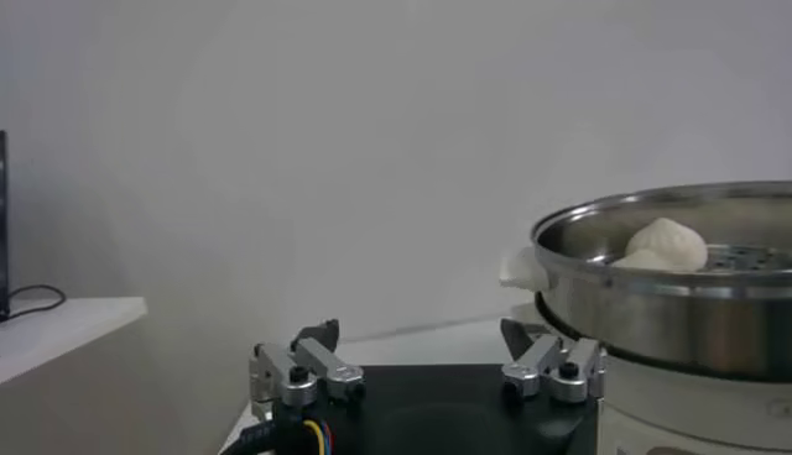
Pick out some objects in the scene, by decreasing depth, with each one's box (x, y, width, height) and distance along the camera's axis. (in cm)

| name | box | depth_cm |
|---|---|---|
| white steamed bun | [621, 218, 87, 54] | 41.9 |
| white steamed bun | [611, 250, 66, 21] | 36.5 |
| metal steamer pot | [501, 182, 291, 200] | 25.1 |

